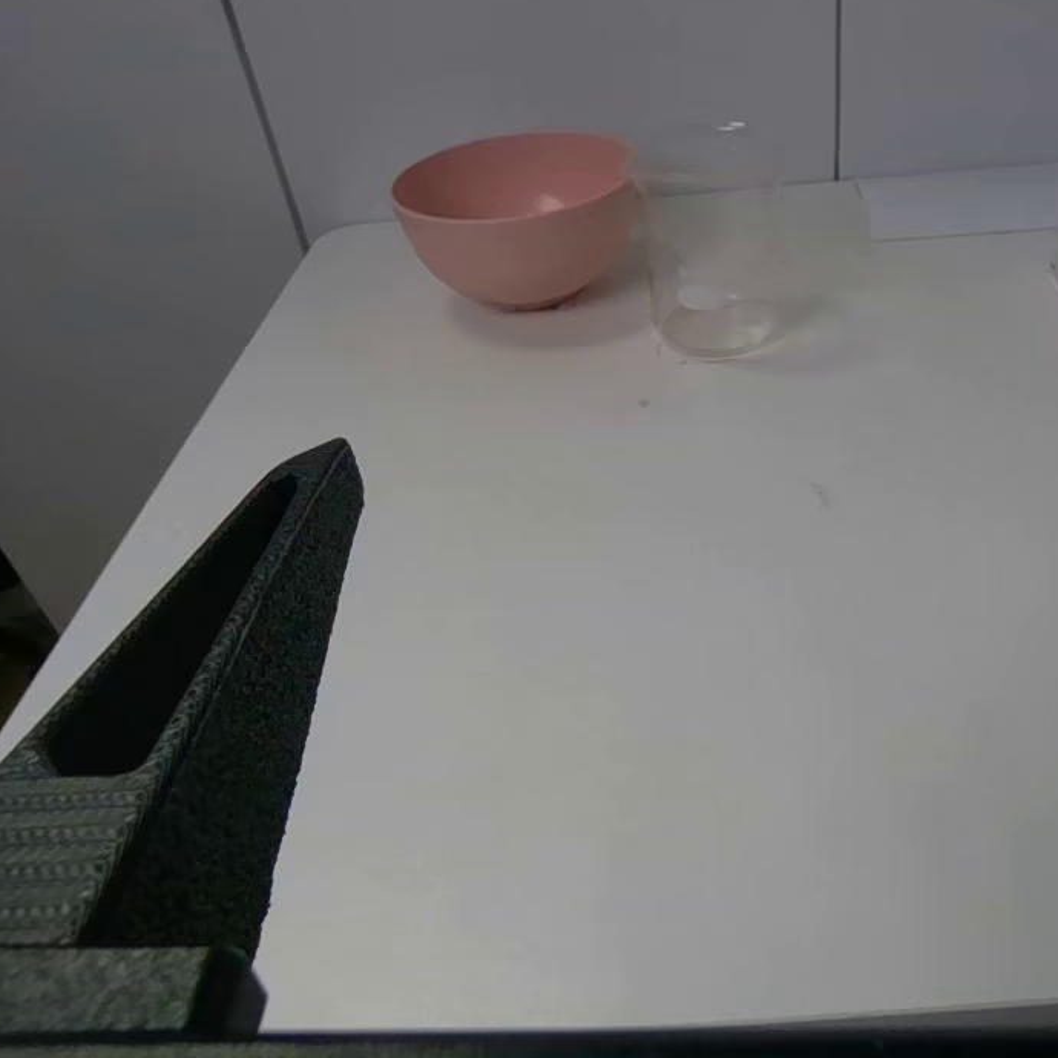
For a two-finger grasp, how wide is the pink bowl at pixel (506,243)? 12.9 centimetres
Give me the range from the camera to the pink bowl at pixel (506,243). 53.7 centimetres
